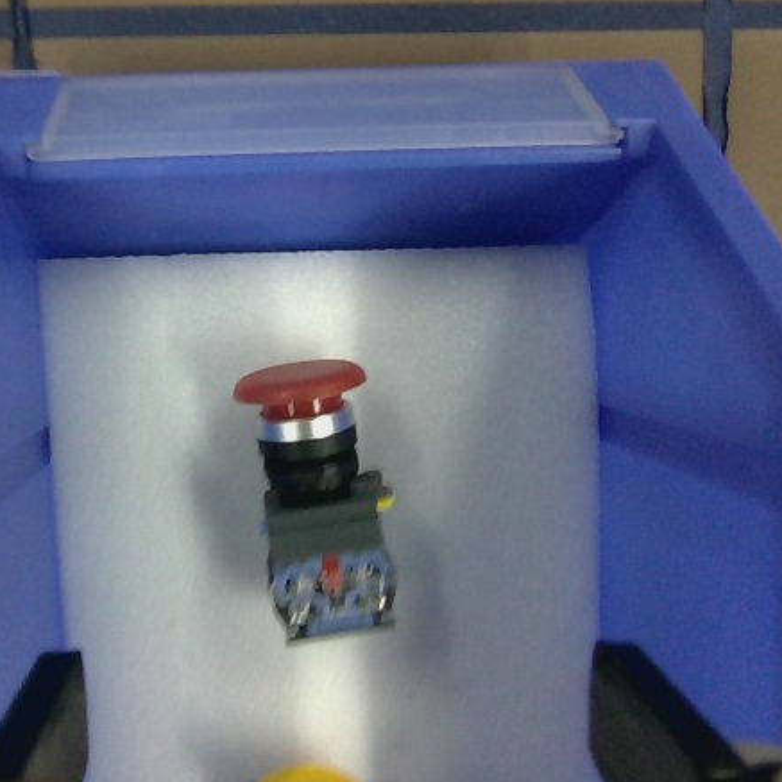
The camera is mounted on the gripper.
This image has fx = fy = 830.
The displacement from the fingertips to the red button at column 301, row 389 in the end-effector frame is 0.1 in left, 1.7 in up and 3.1 in forward.
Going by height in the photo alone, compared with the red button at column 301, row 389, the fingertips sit lower.
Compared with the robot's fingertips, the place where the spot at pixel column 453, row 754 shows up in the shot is lower.
